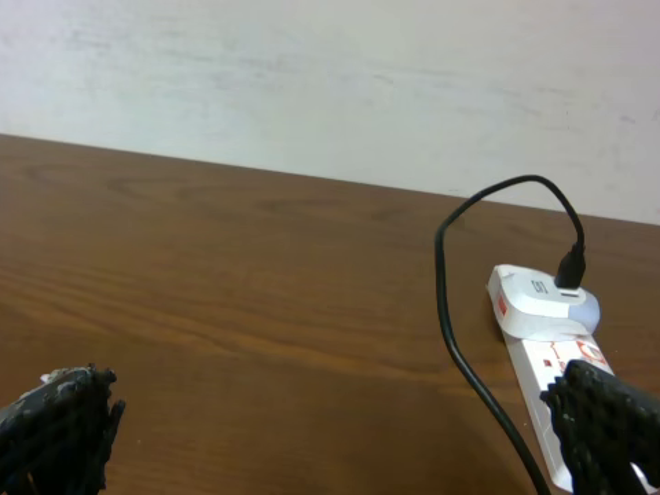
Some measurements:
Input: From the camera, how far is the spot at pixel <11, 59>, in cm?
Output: Estimated at 58.8 cm.
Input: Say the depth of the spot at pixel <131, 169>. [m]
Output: About 0.589 m from the camera.
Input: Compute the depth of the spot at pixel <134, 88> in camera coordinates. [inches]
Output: 23.3 in.
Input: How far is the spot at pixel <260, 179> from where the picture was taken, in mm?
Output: Somewhere near 600 mm.
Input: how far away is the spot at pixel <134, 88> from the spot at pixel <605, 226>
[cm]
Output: Best guess: 64.1 cm.
